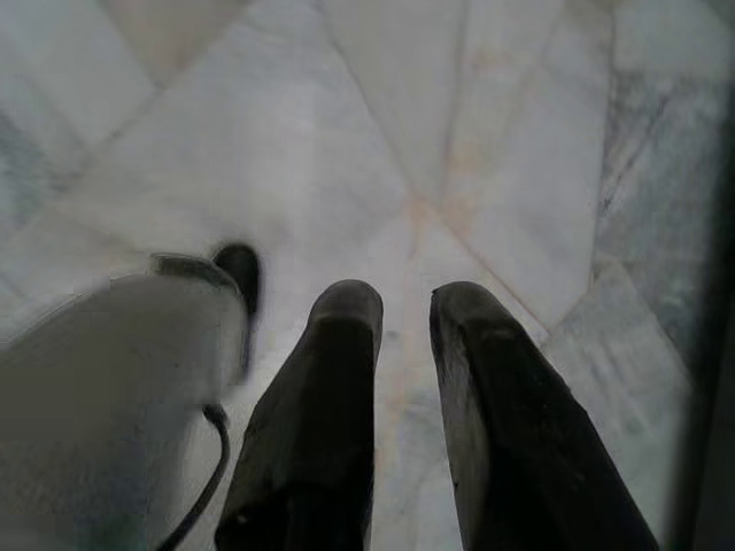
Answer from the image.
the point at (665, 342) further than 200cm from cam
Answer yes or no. No
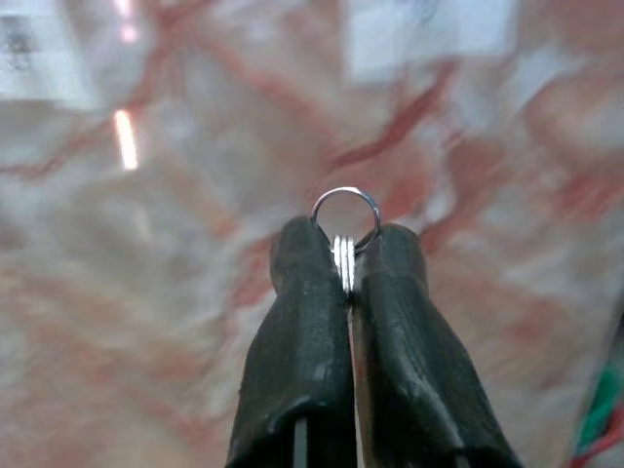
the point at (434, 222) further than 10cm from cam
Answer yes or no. Yes
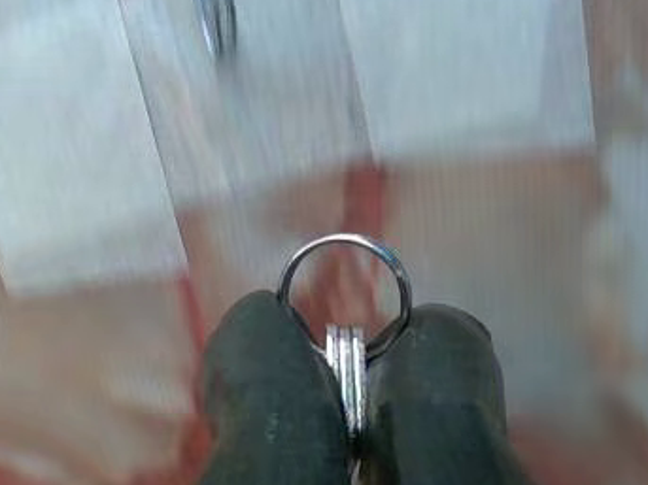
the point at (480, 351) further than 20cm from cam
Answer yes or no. No
